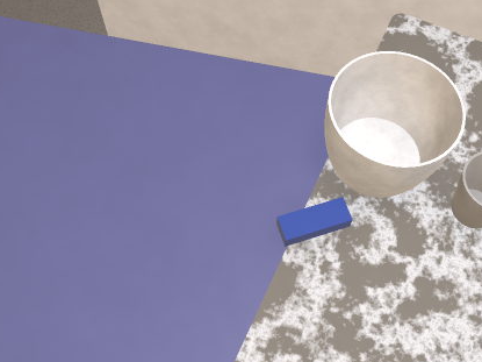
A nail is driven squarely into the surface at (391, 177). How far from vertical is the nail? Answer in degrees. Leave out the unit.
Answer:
87
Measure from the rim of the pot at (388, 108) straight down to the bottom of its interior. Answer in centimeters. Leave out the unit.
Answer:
11.8
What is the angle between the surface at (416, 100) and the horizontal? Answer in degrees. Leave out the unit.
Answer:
81
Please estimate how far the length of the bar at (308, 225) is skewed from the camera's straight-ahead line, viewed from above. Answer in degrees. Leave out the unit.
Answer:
72
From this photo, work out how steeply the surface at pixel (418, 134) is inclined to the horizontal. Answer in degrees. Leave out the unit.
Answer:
72
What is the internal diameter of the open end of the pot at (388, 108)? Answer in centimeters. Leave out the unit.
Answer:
15.3
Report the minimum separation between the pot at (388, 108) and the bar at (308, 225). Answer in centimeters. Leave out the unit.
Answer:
1.8
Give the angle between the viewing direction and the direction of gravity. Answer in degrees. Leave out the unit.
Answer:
26
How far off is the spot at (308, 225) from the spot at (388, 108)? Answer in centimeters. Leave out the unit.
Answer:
20.5
